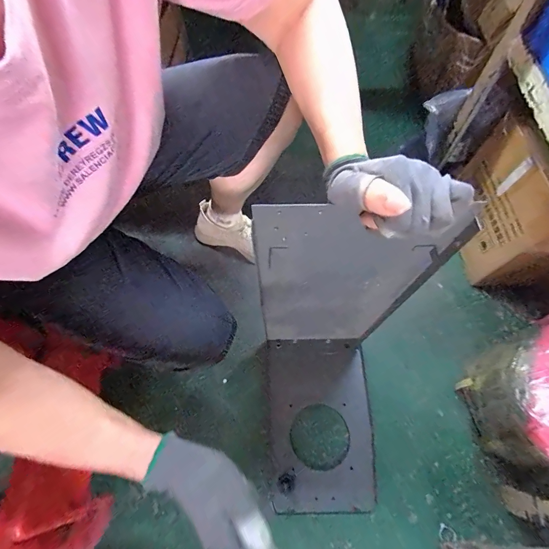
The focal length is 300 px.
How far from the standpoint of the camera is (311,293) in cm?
42.2

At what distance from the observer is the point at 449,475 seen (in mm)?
532

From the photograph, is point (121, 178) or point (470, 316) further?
point (470, 316)

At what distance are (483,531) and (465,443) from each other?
0.408ft

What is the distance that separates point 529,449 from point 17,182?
27.37 inches

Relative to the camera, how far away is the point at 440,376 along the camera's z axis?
0.61 metres

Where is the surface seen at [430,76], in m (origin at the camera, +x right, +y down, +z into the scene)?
(0.452, -0.571, 0.870)

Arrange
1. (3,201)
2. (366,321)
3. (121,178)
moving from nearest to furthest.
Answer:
(3,201) < (121,178) < (366,321)

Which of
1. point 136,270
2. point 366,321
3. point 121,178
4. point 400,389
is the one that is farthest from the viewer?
point 400,389

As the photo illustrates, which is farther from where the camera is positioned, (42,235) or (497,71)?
(497,71)

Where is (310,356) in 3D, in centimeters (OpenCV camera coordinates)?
(7.6, 17.4, 63.6)

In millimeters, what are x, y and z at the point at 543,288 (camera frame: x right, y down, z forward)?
(554, 28, 621)

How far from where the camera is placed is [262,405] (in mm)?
603

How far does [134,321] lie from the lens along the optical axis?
39.2cm

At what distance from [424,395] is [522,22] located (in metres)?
0.67

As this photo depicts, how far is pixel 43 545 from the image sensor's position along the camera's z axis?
0.43 metres

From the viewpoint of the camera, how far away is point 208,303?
1.362 feet

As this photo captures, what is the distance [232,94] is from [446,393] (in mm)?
641

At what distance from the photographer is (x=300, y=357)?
638 mm

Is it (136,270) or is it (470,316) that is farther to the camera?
(470,316)

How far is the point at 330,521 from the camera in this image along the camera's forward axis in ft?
1.66

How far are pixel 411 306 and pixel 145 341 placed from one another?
572 millimetres

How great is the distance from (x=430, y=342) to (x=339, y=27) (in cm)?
59.1
